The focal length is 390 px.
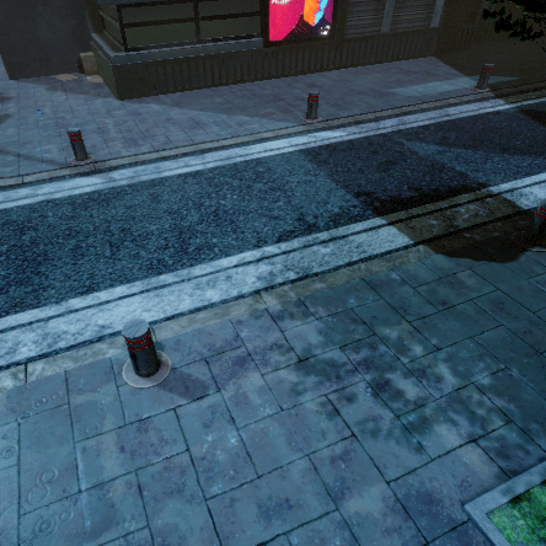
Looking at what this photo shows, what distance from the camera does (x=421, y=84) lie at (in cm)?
1156

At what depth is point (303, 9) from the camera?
11548mm

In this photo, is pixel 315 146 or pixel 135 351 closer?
pixel 135 351

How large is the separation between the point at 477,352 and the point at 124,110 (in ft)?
31.2

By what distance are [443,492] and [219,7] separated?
11987 mm

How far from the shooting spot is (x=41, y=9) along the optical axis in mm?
11847

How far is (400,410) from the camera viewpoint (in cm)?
333

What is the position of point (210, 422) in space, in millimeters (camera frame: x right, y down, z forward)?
(-525, 1250, 3147)

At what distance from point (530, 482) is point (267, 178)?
5.48 meters

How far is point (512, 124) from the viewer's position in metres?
9.11

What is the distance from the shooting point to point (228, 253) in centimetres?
515

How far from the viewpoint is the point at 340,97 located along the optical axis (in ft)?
34.7

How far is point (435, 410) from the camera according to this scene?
3.34 m

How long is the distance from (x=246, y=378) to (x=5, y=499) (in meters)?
2.05

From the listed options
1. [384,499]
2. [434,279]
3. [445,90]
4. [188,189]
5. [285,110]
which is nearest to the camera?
[384,499]

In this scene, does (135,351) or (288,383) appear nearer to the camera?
(135,351)

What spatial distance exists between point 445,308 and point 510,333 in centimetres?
63

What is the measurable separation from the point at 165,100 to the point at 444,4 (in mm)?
9404

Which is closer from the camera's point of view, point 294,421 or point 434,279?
point 294,421

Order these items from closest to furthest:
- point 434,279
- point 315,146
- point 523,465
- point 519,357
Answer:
point 523,465 < point 519,357 < point 434,279 < point 315,146

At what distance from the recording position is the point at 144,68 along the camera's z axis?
34.0 ft

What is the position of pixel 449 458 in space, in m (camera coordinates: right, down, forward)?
(1.33, 1.42, 3.01)

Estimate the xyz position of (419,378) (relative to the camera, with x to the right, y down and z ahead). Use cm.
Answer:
(130, 96, 360)
